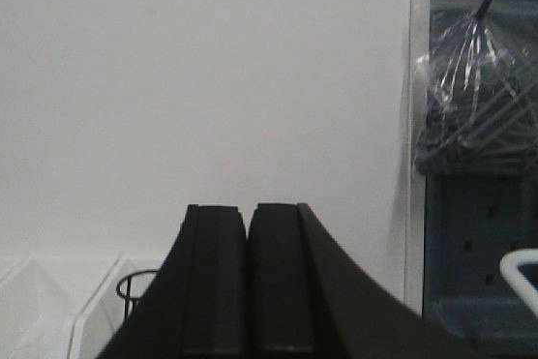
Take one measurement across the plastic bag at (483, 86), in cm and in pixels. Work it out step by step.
Actual size ≈ 23.4 cm
Opposite edges: (480, 174), (486, 14)
Apparent size = √((486 - 480)² + (174 - 14)²) = 160 px
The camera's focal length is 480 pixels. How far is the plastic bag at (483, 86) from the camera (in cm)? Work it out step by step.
Distance from the camera = focal length · actual size / apparent size = 480 · 23.4 / 160 = 70.2 cm
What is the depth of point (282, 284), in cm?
8.6
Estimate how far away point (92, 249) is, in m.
0.82
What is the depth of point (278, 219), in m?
0.10
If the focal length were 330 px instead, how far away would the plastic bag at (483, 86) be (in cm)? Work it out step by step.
Distance from the camera = focal length · actual size / apparent size = 330 · 23.4 / 160 = 48.3 cm
